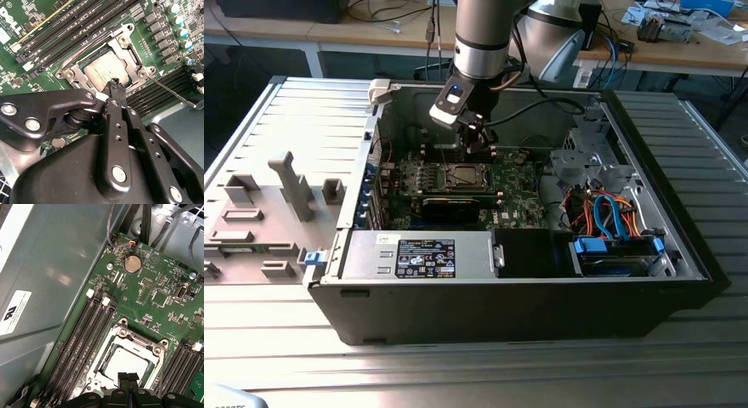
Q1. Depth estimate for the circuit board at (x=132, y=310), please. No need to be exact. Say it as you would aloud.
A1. twenty centimetres

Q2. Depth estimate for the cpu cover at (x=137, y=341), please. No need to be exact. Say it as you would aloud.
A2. twenty centimetres

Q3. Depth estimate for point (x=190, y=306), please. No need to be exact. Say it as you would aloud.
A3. nineteen centimetres

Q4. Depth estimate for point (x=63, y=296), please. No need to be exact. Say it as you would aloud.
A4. seventeen centimetres

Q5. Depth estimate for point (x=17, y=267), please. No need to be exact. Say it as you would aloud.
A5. nine centimetres

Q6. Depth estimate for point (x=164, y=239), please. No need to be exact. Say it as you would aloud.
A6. twenty-one centimetres

